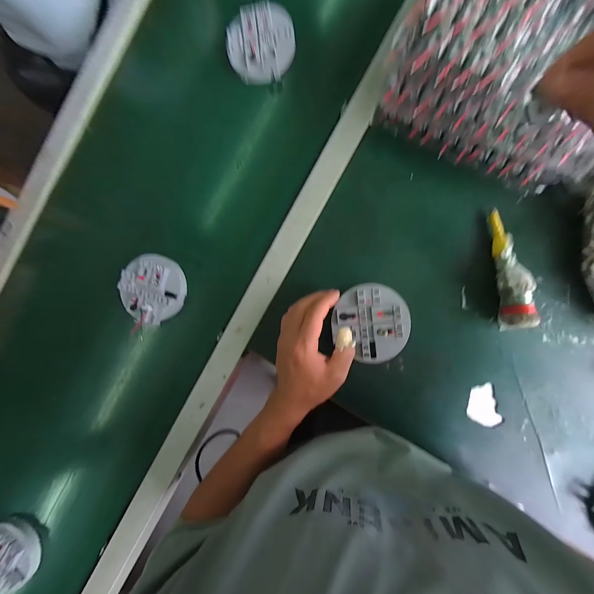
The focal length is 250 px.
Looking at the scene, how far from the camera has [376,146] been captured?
0.36m

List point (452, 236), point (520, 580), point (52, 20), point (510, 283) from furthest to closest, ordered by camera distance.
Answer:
1. point (52, 20)
2. point (452, 236)
3. point (510, 283)
4. point (520, 580)

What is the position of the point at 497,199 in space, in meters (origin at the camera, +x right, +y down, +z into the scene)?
(0.262, -0.127, 0.327)

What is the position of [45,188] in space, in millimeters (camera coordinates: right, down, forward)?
(-451, -195, 448)

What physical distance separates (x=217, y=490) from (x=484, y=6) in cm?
59.8

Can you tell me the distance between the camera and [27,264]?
458 mm

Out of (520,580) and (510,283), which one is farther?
(510,283)

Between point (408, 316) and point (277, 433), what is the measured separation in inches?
8.80

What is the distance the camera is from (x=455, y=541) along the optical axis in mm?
193

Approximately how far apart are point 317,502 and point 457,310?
0.943ft

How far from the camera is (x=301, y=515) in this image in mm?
218

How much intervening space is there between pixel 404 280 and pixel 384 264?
0.04m

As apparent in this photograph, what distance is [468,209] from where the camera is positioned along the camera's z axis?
33.8 cm

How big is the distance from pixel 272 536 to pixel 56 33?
937 millimetres

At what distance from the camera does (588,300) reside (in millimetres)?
317

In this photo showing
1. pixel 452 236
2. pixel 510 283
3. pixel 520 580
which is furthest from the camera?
pixel 452 236

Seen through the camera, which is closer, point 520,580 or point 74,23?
point 520,580

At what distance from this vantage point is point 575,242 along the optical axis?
32.0 cm

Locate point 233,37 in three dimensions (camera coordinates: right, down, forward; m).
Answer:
(-0.096, -0.393, 0.379)

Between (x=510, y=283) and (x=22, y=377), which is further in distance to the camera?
(x=22, y=377)

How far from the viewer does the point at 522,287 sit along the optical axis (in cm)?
30.0

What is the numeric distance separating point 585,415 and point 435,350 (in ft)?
0.62

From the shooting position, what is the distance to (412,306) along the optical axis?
37.1cm
